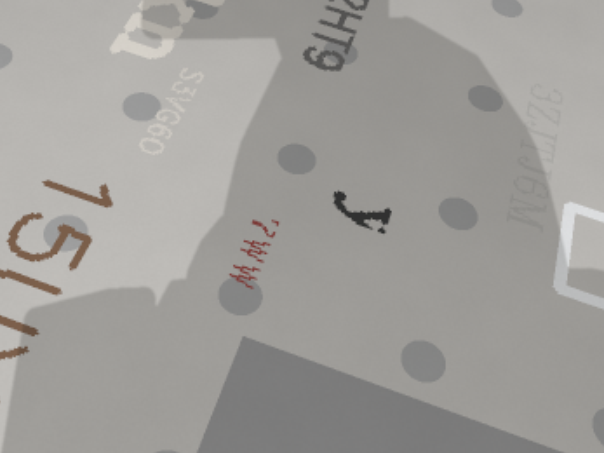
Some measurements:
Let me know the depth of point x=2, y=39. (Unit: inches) Around 8.2 in
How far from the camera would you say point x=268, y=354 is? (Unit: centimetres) Around 16.7 cm
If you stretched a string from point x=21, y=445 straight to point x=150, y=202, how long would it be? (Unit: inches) Around 2.6 in
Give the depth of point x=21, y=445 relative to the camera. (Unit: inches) Around 5.8 in
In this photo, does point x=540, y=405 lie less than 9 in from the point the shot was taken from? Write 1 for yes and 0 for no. 1
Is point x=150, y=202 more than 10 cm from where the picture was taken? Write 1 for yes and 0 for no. 1
